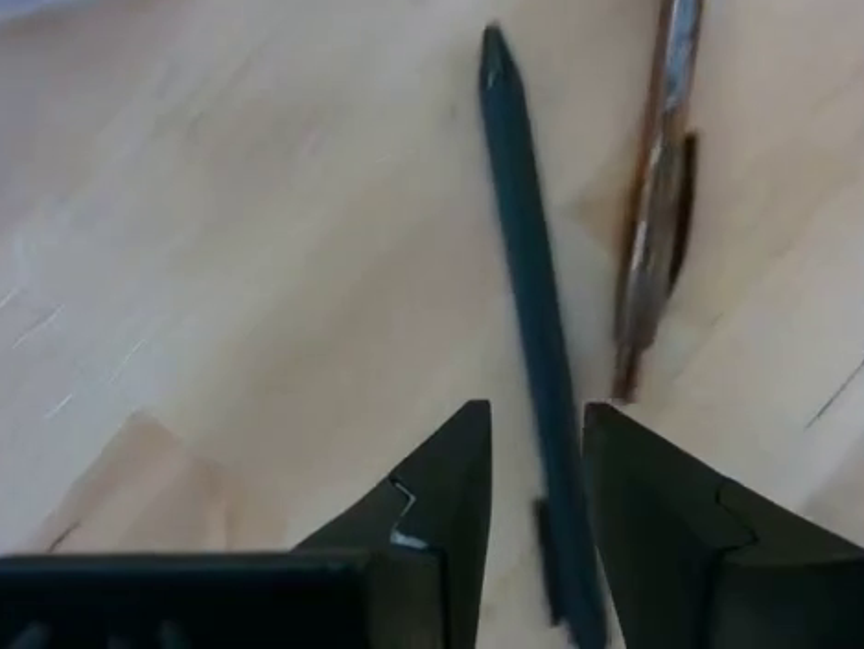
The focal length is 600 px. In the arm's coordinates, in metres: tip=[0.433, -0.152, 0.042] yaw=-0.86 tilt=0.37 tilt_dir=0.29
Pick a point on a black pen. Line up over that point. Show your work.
Black pen: pixel (531, 318)
Going straight down, the gripper lands at: (511, 407)
Offset right in the image ≈ 0.003 m
Offset up in the image ≈ 0.021 m
Image right, in the arm's axes = (cos(yaw), sin(yaw)) = (cos(-0.86), sin(-0.86)) = (0.652, -0.758)
Image up, in the arm's axes = (-sin(yaw), cos(yaw)) = (0.758, 0.652)
Move = offset right * image right + offset up * image up = 0.003 * (0.652, -0.758) + 0.021 * (0.758, 0.652) = (0.018, 0.011) m
New position = tip + move = (0.433, -0.152) + (0.018, 0.011) = (0.451, -0.141) m
Distance to move = sqrt(0.018^2 + 0.011^2) = 0.021 m
Lined up already (within 0.02 m)? 0.021 >= 0.02, so no
